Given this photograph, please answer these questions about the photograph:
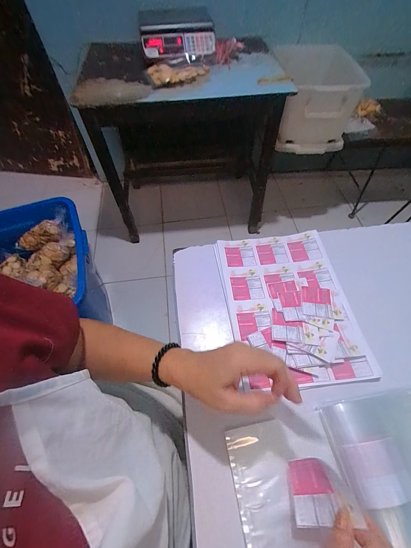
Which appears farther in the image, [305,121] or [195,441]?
[305,121]

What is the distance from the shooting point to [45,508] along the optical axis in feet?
0.647

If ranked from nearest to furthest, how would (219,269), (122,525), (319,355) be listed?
(122,525)
(319,355)
(219,269)

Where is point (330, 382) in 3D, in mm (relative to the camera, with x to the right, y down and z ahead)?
(188, 164, 391)

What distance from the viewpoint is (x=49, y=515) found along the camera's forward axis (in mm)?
198

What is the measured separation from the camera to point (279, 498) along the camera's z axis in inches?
12.48

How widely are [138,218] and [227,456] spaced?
160.2cm

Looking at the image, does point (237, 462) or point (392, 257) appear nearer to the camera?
point (237, 462)

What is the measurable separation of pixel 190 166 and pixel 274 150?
0.487 metres

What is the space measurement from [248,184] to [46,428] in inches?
61.60

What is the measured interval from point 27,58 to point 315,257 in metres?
1.834

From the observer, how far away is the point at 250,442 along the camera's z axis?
348 millimetres

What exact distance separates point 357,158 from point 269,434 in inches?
67.30

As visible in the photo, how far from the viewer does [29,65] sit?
141.0 centimetres

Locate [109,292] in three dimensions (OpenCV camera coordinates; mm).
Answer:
(-518, 98, 1395)

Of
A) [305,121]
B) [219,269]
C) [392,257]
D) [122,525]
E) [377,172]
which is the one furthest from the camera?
[377,172]

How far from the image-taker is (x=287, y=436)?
349 millimetres

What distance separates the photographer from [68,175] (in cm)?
182.4

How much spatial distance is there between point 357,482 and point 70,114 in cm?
188.6

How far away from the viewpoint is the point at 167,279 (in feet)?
4.571

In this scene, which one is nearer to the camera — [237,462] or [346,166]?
[237,462]

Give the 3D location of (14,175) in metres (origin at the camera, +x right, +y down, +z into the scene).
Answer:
(-1.405, -0.727, 1.905)

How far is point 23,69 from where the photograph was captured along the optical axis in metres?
1.444
